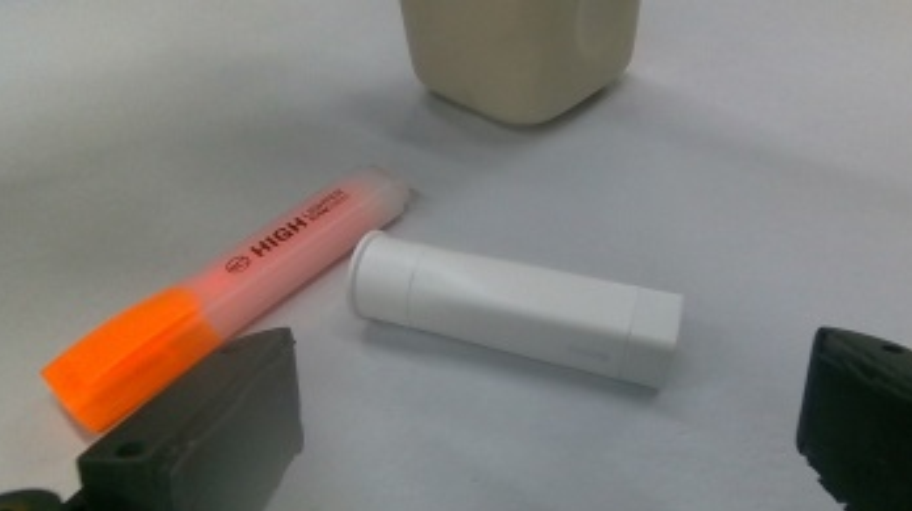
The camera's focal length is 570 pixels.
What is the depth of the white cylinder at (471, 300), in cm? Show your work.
Physical size ≈ 8.6 cm
Opposite edges: (350, 275), (673, 343)
Size in the image = sqrt((673 - 350)^2 + (343 - 275)^2) = 330 px
Distance from the camera = focal length * physical size / size in the image = 570 * 8.6 / 330 = 14.9 cm
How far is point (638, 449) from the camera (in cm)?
14.0
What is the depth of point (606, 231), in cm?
19.3
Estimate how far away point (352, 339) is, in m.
0.169
